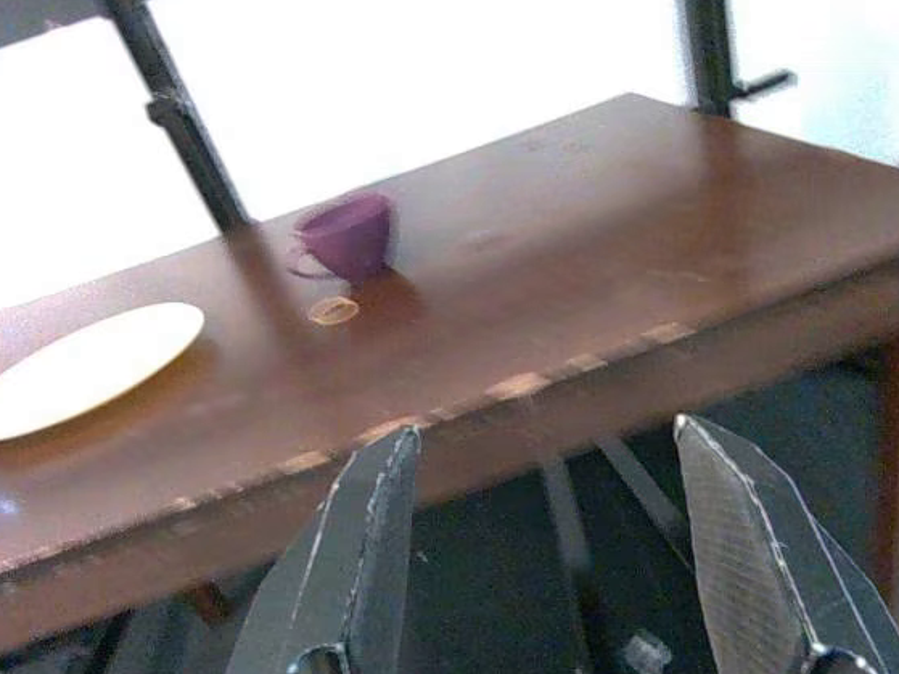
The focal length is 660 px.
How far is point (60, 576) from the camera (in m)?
0.377
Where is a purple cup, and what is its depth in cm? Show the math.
Position in the image: (348, 237)
Endpoints: (295, 229), (389, 242)
Span in pixels = √((389 − 295)² + (242 − 229)²) = 95 px
Real span ≈ 8.2 cm
Depth = focal length × real span ÷ span in pixels = 660 × 8.2 ÷ 95 = 57.0 cm
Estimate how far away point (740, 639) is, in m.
0.084
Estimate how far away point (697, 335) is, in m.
0.378
